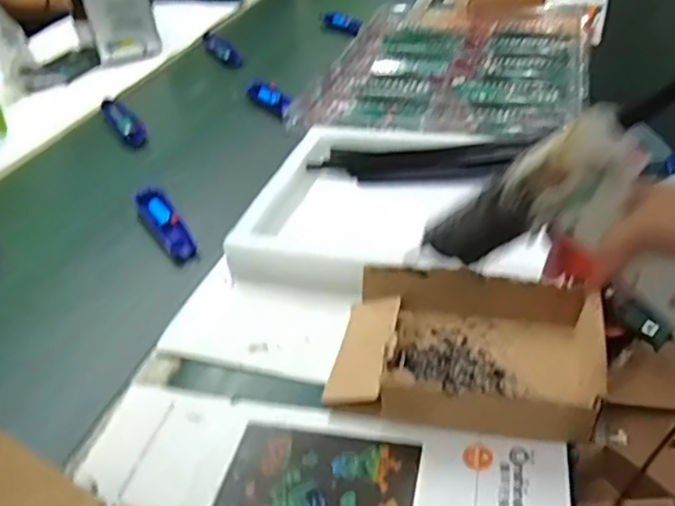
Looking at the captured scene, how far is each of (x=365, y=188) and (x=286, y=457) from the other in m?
0.370

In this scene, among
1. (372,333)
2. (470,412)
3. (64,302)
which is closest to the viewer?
(470,412)

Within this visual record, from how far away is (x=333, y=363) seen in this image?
555 millimetres

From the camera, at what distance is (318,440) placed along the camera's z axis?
500 mm

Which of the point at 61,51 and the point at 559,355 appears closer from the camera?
the point at 559,355

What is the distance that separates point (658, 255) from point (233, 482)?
34.1 centimetres

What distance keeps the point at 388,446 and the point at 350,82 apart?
68.5cm

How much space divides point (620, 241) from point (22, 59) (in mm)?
1077

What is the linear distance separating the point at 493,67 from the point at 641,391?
578mm

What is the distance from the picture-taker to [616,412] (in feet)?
3.179

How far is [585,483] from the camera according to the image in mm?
885

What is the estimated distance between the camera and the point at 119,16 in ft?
3.742

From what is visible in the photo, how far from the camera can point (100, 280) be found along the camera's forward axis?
729 millimetres

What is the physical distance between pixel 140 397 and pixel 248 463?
12.6 centimetres

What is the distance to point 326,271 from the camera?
0.620 meters

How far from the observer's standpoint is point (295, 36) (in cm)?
184.0

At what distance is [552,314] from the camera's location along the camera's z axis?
0.559 meters

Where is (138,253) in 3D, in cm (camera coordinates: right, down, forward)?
(-23.2, 0.0, 74.7)

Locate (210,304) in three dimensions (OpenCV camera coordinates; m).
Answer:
(-0.127, 0.051, 0.634)

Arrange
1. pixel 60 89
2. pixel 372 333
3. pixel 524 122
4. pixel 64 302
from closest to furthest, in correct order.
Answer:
1. pixel 372 333
2. pixel 64 302
3. pixel 524 122
4. pixel 60 89

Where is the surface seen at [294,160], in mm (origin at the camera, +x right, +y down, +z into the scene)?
(-54, -116, 794)

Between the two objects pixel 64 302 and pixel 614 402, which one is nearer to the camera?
pixel 64 302

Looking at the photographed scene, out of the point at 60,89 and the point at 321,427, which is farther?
the point at 60,89
